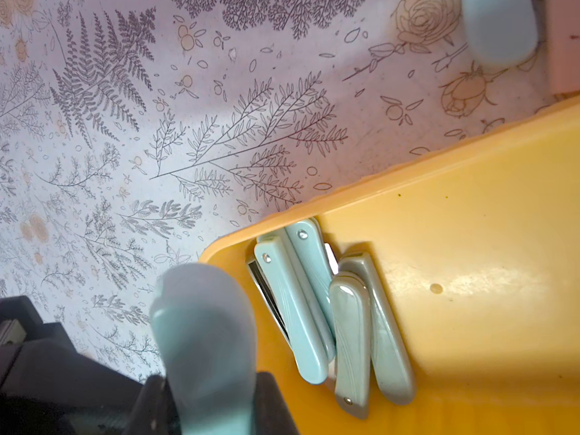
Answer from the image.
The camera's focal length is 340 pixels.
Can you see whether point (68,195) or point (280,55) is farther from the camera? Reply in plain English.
My answer is point (68,195).
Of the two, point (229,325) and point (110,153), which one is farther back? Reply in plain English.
Point (110,153) is more distant.
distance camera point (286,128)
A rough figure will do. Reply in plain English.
It's about 8 in away.
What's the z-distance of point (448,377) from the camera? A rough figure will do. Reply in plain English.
The depth is 9 in.
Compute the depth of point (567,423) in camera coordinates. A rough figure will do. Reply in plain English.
It's 8 in away.
